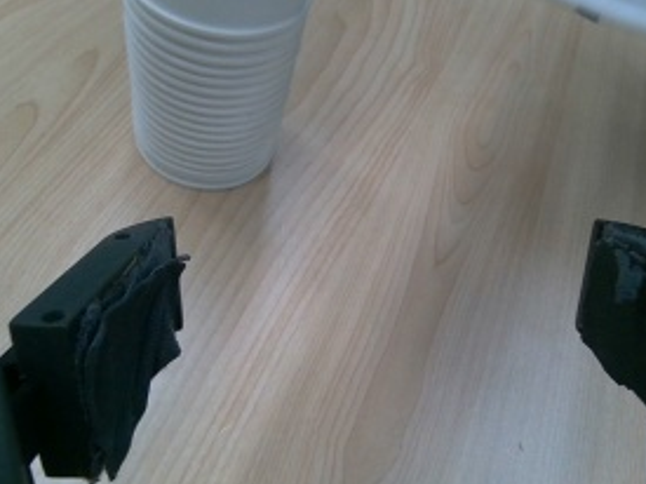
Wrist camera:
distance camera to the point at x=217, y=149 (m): 0.233
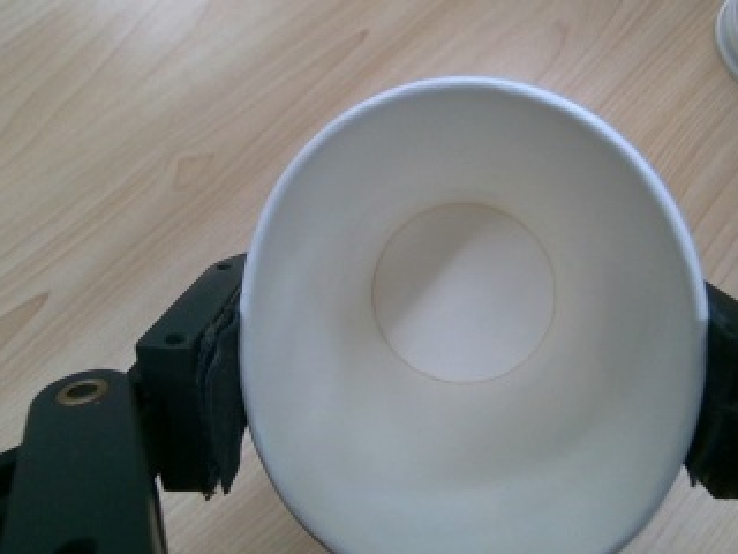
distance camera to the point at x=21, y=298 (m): 0.198
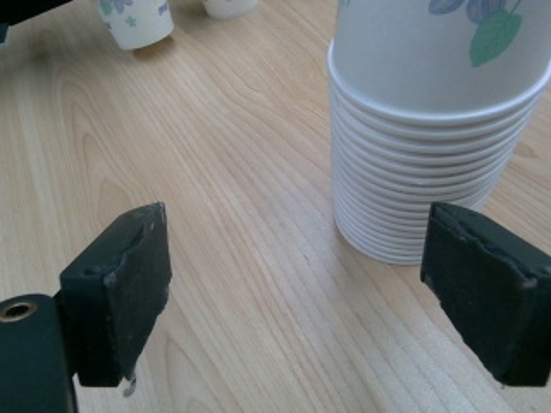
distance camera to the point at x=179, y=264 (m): 0.207
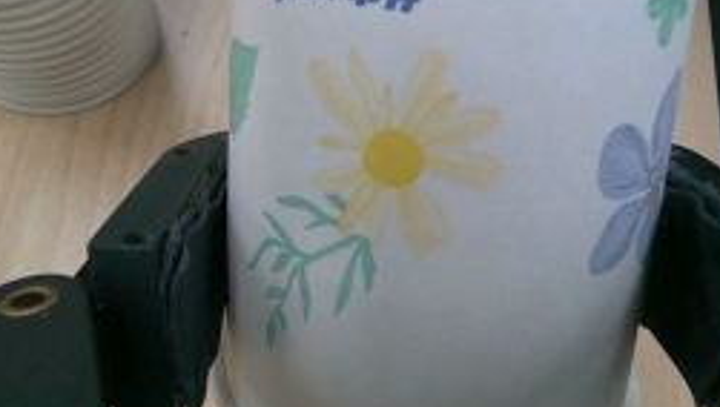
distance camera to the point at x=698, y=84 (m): 0.264
